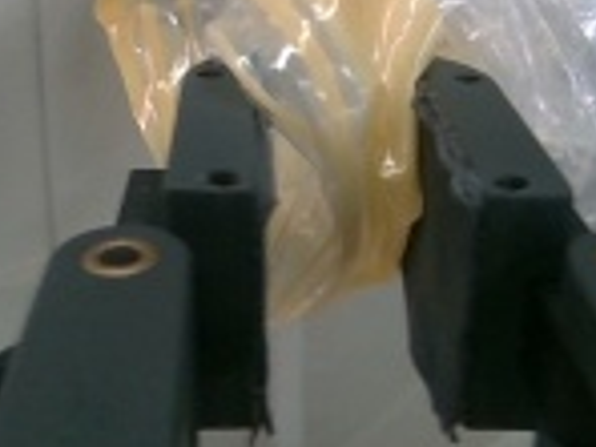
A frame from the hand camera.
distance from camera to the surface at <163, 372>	0.062 m
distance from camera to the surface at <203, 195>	0.082 m
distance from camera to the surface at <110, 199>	0.206 m
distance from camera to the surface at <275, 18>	0.113 m
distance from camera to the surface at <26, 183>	0.187 m
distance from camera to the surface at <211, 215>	0.083 m
